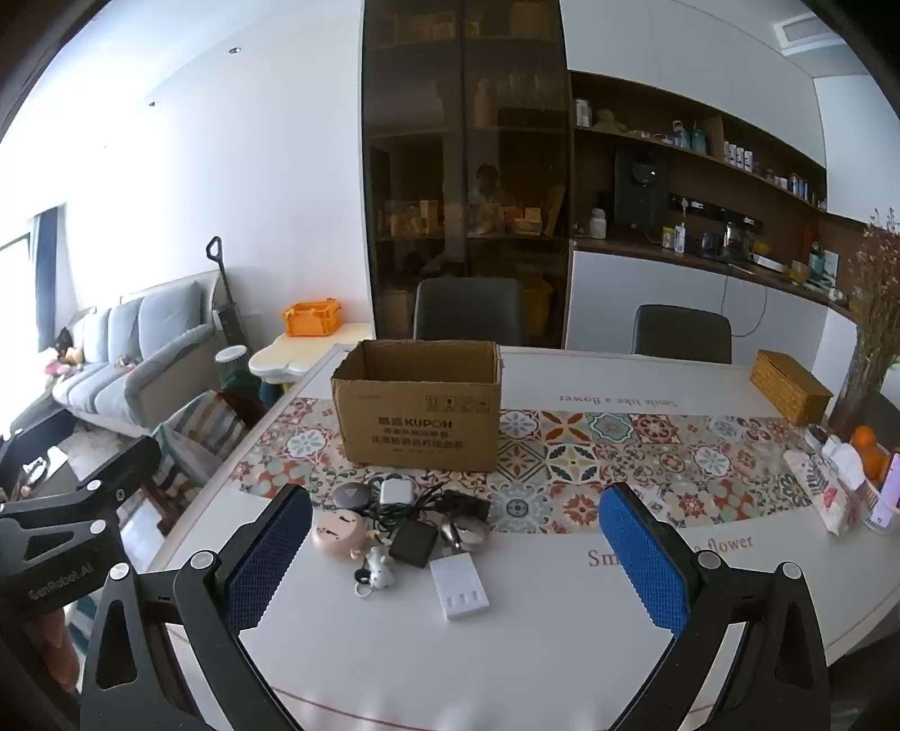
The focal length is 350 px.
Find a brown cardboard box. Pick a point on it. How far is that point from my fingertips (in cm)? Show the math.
Where the fingertips would meet: pixel (458, 482), depth ≈ 12.9 cm
Brown cardboard box: pixel (410, 402), depth ≈ 45.5 cm
Forward = object depth - fingertip depth = 45.5 - 12.9 = 32.6 cm
Right of the fingertips ≈ -6.0 cm
Down from the fingertips ≈ -1.7 cm
Distance = √(forward² + right² + down²) = √(32.6² + (-6.0)² + (-1.7)²) = 33.2 cm
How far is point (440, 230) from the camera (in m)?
1.366
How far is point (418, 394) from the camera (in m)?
0.447
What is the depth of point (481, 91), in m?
1.013
